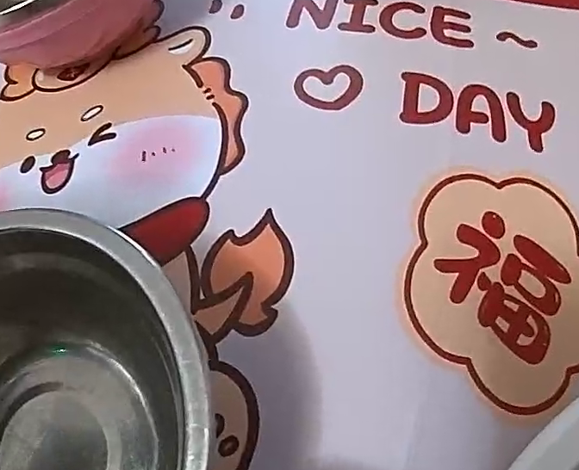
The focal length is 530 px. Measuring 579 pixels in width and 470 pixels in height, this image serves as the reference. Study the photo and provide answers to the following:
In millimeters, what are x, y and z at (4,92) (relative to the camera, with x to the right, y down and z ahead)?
(-158, -94, 272)

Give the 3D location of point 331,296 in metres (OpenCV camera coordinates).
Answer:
(0.015, 0.021, 0.184)

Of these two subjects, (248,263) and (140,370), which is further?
(248,263)

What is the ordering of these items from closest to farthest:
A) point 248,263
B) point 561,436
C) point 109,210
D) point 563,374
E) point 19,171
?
point 561,436 < point 563,374 < point 248,263 < point 109,210 < point 19,171

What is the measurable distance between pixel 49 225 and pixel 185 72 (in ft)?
0.421

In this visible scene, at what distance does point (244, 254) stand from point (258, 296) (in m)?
0.018

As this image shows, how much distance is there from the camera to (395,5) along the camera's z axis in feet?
0.848

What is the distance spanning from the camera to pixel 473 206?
196 millimetres

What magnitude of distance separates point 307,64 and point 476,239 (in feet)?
0.367

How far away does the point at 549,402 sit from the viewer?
158 millimetres

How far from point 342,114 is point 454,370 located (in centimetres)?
11.5

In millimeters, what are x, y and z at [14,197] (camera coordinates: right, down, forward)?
(-129, -24, 229)

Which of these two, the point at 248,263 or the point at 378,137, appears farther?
the point at 378,137

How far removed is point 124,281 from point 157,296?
0.018 m

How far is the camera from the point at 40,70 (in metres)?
0.275

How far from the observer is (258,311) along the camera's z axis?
185 millimetres

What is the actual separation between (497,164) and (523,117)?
3.3 centimetres

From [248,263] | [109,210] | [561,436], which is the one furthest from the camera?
[109,210]

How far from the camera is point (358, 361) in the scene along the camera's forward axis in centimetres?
17.2

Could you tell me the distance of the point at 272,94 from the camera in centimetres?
23.4

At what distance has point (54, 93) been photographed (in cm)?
26.1

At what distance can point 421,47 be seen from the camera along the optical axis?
240 millimetres

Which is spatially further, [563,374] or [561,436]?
[563,374]
